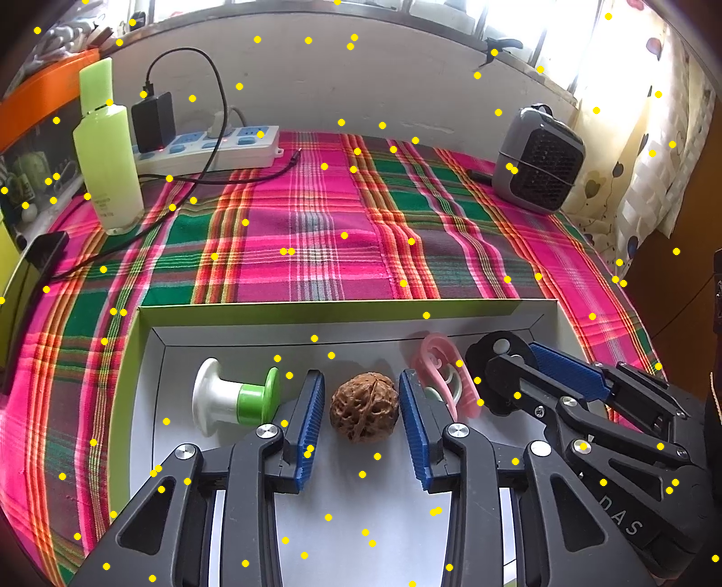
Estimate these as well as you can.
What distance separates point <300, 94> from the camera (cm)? About 34.3 centimeters
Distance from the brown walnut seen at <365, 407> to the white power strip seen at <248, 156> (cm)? About 26.1 centimeters
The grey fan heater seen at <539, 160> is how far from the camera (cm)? About 25.0 centimeters
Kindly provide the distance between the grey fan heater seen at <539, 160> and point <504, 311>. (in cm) About 24.3 centimeters
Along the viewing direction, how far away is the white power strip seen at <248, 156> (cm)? About 23.6 centimeters
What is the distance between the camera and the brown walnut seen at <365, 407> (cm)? About 10.1 centimeters
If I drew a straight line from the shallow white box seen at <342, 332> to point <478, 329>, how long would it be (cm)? About 8.3 centimeters
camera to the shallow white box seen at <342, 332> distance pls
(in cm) About 13.8 centimeters
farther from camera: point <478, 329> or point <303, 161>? Point <303, 161>
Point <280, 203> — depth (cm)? About 21.6 centimeters
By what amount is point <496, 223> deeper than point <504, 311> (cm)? About 11.5 centimeters
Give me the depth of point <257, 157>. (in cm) About 24.0 centimeters
